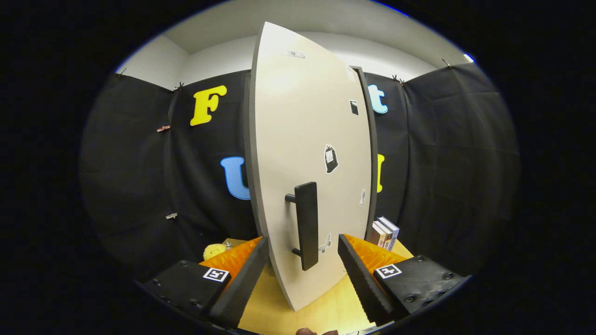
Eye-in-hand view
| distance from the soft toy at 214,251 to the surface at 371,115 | 917 mm |
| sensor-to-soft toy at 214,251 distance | 570 mm |
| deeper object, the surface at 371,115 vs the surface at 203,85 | the surface at 203,85 |
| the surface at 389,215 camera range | 1058 mm |
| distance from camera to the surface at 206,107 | 729 mm |
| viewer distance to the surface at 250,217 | 843 mm |
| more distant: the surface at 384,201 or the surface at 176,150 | the surface at 384,201 |
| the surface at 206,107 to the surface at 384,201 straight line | 1457 mm |
